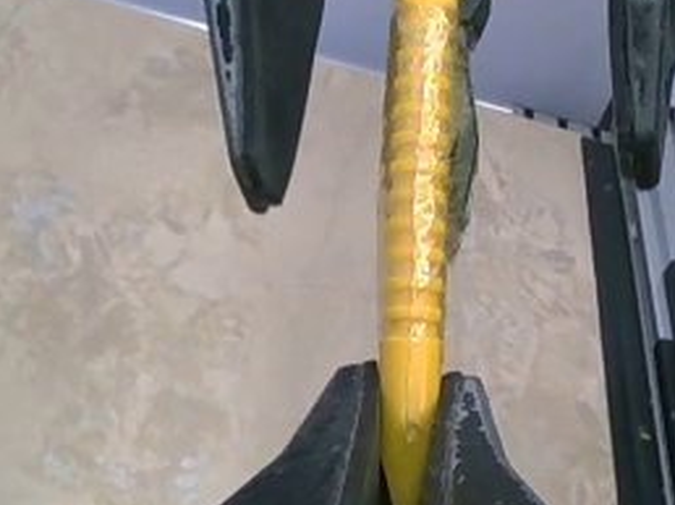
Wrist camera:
The spot seen at 430,111 is how far from the camera, in cm? No need to be exact. Spell it out.

Fourteen centimetres

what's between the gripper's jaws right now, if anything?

A long yellow ribbed object

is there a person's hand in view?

No, there's no hand in view.

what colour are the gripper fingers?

Black / dark grey

If I drew a straight line from the spot at pixel 85,1 to the spot at pixel 349,43, how long would it be, in cm? No need to be exact. Spell it out.

Twenty centimetres

